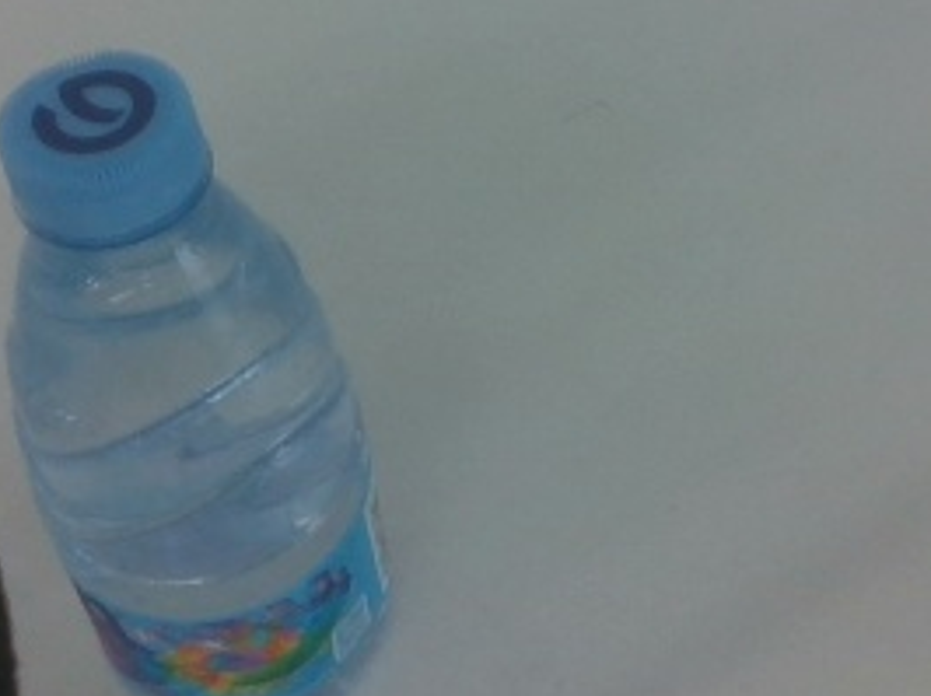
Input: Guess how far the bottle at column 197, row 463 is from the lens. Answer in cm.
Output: 27.7 centimeters
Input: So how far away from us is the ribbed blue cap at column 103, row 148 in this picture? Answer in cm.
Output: 24.7 centimeters
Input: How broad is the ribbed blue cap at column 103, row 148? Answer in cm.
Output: 3.1 centimeters
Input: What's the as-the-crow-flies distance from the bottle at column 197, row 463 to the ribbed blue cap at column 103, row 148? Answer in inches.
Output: 2.5 inches
